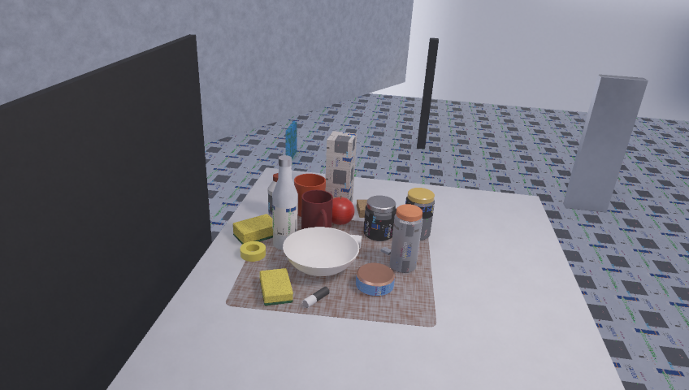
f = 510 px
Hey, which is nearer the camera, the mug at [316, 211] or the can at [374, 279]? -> the can
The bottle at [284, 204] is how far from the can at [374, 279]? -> ~0.28 m
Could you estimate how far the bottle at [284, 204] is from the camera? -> ~1.19 m
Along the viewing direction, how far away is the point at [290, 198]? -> ~1.19 m
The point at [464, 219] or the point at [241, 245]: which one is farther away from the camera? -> the point at [464, 219]
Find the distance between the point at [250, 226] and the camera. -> ~1.27 m
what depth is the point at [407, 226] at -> ~1.12 m
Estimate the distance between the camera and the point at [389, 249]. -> ~1.26 m
